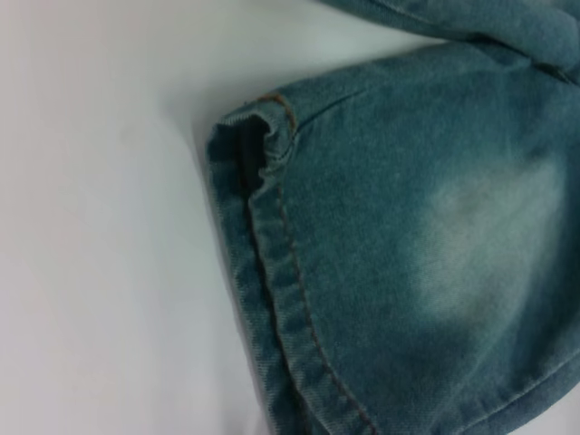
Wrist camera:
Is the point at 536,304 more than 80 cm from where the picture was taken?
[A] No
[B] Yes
A
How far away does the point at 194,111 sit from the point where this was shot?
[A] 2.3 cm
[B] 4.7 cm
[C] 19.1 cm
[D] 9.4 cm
C
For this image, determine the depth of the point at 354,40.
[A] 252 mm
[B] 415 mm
A
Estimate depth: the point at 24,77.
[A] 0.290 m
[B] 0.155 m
B
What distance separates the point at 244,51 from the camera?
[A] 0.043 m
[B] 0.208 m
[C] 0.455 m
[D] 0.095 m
B
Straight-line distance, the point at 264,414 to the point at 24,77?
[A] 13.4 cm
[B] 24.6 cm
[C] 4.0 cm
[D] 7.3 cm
A
